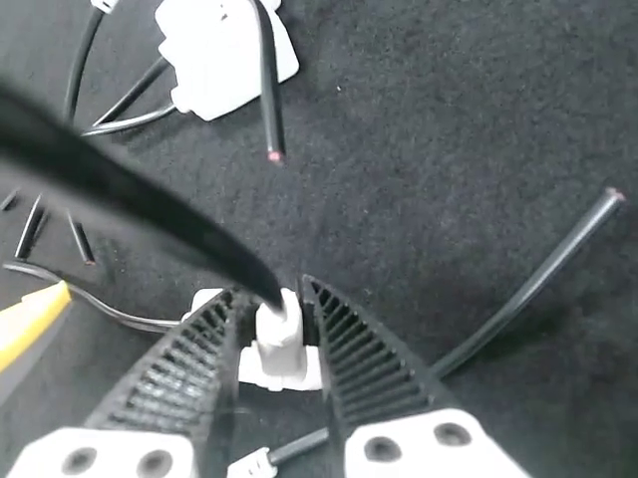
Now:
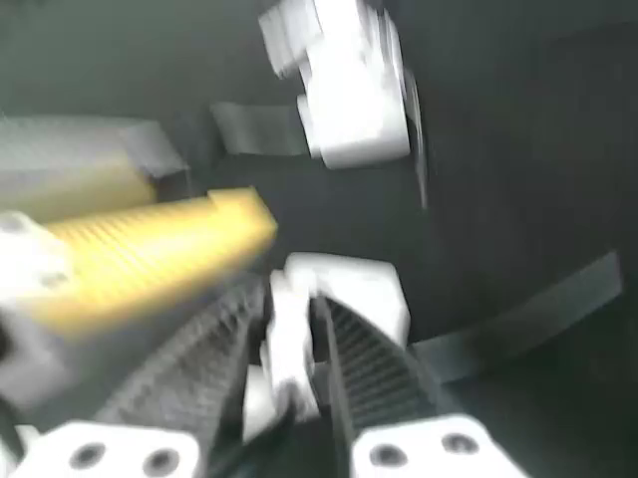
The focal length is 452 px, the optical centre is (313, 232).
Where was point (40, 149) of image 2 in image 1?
out of view
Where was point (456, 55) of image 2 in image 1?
out of view
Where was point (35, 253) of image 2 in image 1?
out of view
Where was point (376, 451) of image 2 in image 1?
on the gripper
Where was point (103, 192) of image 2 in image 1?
out of view
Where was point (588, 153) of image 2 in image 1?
[550, 58]
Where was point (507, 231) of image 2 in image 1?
[467, 195]
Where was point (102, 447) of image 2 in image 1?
on the gripper
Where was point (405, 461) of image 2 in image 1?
on the gripper
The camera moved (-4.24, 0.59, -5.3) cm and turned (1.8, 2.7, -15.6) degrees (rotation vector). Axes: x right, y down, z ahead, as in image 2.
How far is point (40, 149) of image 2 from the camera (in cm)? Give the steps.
Same point in image 1: out of view, so can't triangulate
Depth ≈ 13.9 cm
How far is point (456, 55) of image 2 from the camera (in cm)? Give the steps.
Same point in image 1: out of view, so can't triangulate
Depth ≈ 24.4 cm
